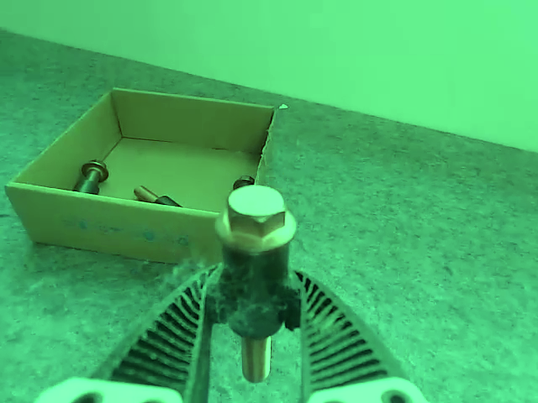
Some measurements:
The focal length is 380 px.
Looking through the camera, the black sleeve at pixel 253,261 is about 10 cm away.
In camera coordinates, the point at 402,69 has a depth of 42 cm.
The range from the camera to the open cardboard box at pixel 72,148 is 30 cm.
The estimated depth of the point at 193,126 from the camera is 35 cm.
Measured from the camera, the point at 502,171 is 38 cm away.
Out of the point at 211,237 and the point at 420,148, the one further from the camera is the point at 420,148.
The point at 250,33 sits 45 cm from the camera.
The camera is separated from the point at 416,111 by 44 cm.
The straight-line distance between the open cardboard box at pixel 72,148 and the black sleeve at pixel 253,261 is 27 cm.
